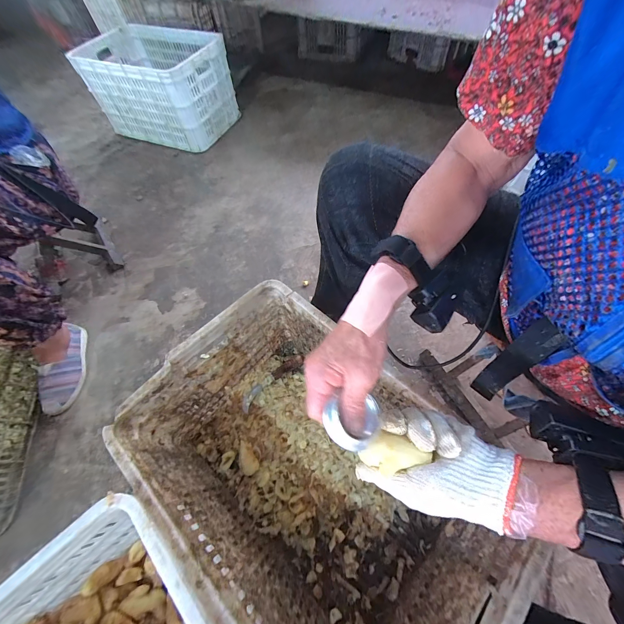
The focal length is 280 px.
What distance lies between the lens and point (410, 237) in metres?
0.285

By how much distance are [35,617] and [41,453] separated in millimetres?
380

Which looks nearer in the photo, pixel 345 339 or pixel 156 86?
pixel 345 339

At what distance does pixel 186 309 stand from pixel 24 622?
623 millimetres

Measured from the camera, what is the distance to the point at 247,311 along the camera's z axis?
50.9 centimetres

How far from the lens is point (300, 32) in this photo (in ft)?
6.025

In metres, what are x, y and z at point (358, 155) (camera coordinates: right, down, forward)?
(0.056, -0.187, 0.334)

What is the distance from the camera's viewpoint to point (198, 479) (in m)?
0.501

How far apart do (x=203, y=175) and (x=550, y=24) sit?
123.6 cm

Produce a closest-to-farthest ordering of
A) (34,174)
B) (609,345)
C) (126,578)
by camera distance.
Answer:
(609,345)
(126,578)
(34,174)

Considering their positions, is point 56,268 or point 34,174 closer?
point 34,174

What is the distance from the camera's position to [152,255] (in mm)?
963

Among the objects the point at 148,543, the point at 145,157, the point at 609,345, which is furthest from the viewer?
the point at 145,157

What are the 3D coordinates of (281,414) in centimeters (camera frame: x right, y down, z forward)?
(-6.7, 22.3, 61.0)

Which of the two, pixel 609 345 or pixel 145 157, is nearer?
pixel 609 345

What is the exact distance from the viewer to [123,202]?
109.7cm

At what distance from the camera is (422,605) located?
0.412 meters

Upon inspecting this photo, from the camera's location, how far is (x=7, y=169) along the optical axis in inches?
22.43

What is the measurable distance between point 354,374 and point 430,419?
102 millimetres

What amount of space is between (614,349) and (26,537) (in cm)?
98.8

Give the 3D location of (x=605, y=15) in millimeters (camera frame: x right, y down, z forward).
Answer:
(153, -155, 146)

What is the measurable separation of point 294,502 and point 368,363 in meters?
0.450

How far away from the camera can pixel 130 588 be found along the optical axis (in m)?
0.447
